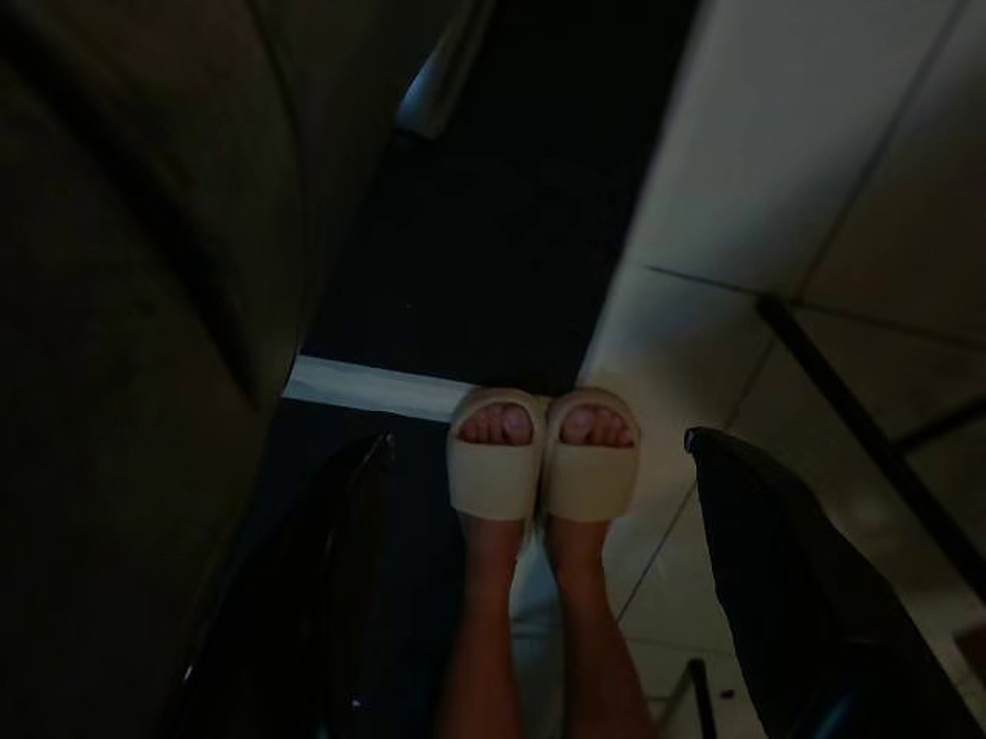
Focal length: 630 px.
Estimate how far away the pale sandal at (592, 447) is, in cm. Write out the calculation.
Real span: about 13.4 cm
Endpoints: (585, 520), (598, 390)
Span in the image = sqrt((598 - 585)^2 + (520 - 390)^2) = 131 px
Depth = focal length * real span / span in the image = 630 * 13.4 / 131 = 64.4 cm
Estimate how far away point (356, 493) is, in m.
0.088
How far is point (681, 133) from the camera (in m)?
0.501
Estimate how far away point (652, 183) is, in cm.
52.2
